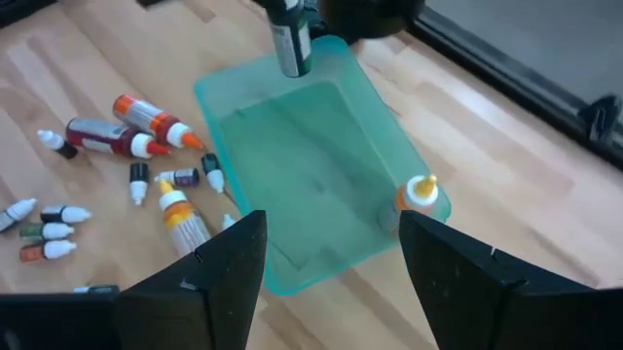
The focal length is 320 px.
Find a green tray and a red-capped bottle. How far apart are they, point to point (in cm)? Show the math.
Green tray: pixel (318, 156), depth ≈ 38.8 cm
Red-capped bottle: pixel (91, 134), depth ≈ 35.9 cm
Offset across the image ≈ 26.1 cm
Depth offset = 38.8 − 35.9 = 2.9 cm
Distance = √(offset across the image² + depth offset²) = √(26.1² + 2.9²) = 26.3 cm
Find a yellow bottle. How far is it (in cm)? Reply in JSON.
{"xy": [185, 224], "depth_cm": 31.7}
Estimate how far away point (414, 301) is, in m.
0.320
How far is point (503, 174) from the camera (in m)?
0.381
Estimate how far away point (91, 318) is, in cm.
3.6
